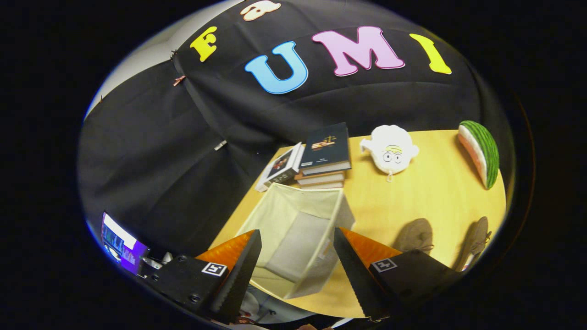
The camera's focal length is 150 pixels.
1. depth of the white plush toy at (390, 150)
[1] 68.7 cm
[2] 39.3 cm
[2]
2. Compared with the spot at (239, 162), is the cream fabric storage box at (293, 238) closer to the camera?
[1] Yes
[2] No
[1]
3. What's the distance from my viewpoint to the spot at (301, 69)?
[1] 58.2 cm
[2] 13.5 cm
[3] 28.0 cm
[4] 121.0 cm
[1]
